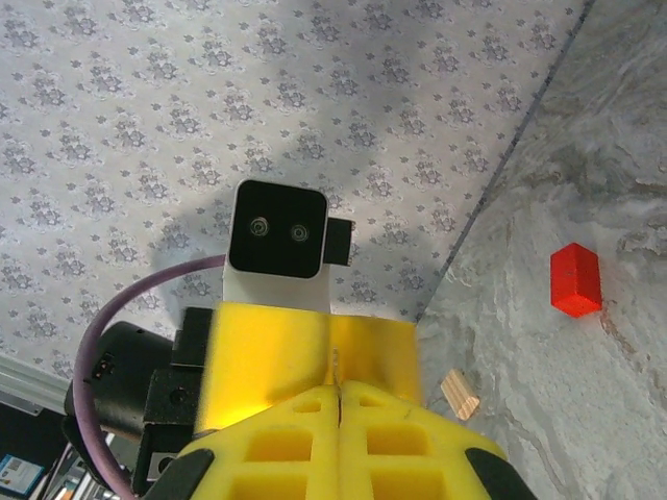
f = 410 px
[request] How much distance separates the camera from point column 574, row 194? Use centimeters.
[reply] 46.0 cm
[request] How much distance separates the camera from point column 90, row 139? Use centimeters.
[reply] 63.1 cm
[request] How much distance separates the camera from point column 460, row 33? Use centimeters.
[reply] 66.3 cm
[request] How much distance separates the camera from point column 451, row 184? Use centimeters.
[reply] 69.9 cm
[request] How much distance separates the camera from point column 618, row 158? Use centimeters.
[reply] 42.0 cm
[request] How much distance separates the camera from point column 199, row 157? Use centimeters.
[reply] 65.2 cm
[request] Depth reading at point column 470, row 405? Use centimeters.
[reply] 44.8 cm
